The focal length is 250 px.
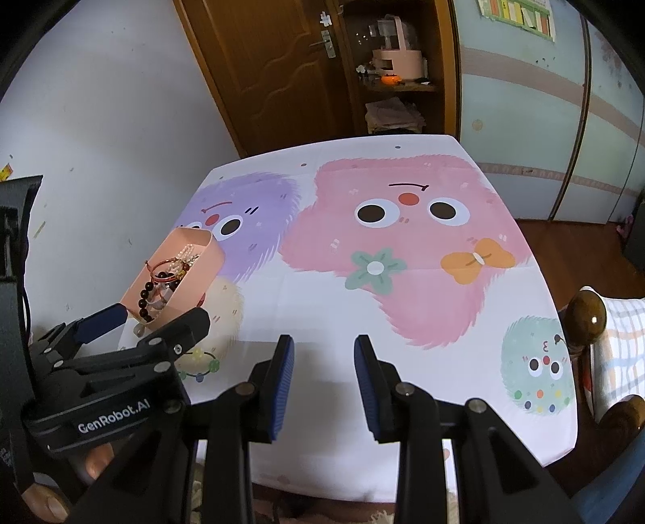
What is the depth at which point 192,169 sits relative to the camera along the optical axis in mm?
1109

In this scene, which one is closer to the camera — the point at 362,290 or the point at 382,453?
the point at 382,453

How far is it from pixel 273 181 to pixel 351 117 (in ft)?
4.004

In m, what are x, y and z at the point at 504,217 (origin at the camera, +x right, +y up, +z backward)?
(0.282, 0.094, -0.301)

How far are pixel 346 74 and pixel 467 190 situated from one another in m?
1.264

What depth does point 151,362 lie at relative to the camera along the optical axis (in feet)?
0.272

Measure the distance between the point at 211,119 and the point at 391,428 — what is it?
5.632 ft

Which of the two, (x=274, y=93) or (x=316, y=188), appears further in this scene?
(x=274, y=93)

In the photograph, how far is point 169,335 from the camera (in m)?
0.102

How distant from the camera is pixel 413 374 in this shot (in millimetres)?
215

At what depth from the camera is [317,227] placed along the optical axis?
0.364 metres

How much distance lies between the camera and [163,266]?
373 mm

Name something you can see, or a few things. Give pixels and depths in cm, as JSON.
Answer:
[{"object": "cloth", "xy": [403, 290], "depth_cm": 27.2}, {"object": "tray", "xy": [198, 282], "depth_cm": 32.0}]

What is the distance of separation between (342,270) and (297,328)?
0.300 ft

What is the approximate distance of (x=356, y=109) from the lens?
49.82 inches

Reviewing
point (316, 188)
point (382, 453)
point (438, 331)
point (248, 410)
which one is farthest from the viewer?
point (316, 188)

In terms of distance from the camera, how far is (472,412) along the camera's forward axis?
0.198 ft

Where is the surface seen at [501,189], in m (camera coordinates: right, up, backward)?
(0.893, 0.441, -0.940)
